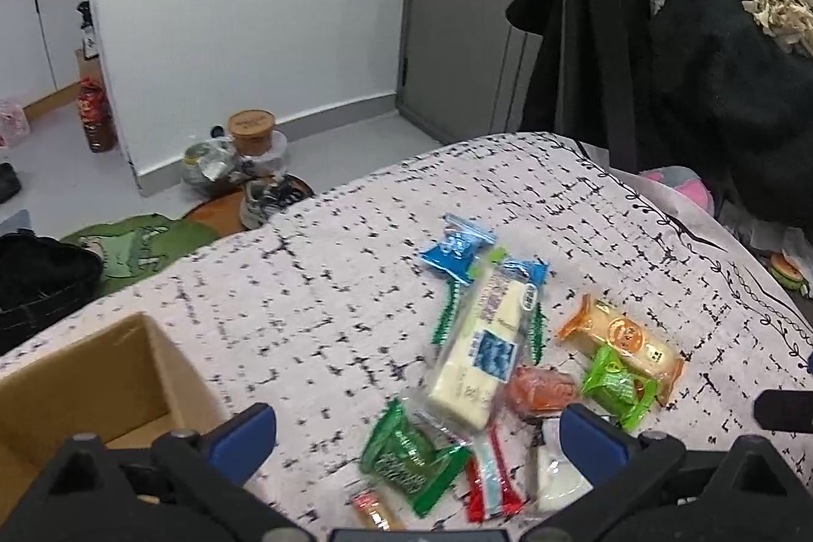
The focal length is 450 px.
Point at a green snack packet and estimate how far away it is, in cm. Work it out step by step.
Position in the image: (398, 452)
Opposite edges: (371, 433), (449, 486)
Size in pixels = √((449 − 371)² + (486 − 433)²) = 94 px
Real size ≈ 5.7 cm
Depth = focal length × real size / size in pixels = 450 × 5.7 / 94 = 27.3 cm
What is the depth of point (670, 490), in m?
0.08
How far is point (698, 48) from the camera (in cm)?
37.1
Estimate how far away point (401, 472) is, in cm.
25.0
